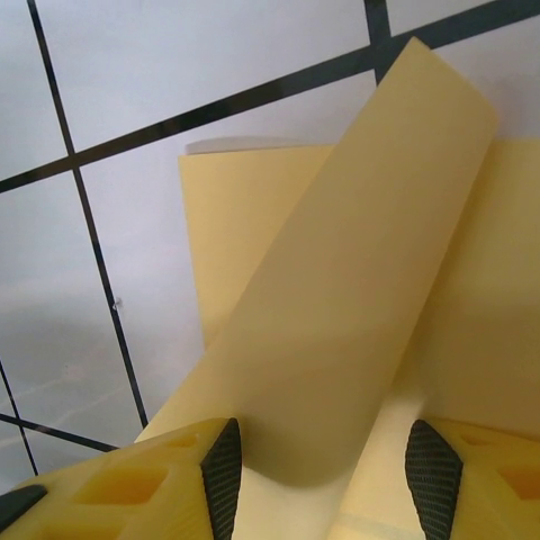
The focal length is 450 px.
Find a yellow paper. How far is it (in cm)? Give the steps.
Pixel: (303, 360)
Edges: (246, 465), (488, 104)
Size in the image = √((488 − 246)² + (465 − 104)²) = 435 px
Real size ≈ 8.6 cm
Depth = focal length × real size ÷ size in the image = 450 × 8.6 ÷ 435 = 8.9 cm
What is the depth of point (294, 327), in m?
0.092
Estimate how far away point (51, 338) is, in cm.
16.5
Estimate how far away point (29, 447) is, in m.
0.204
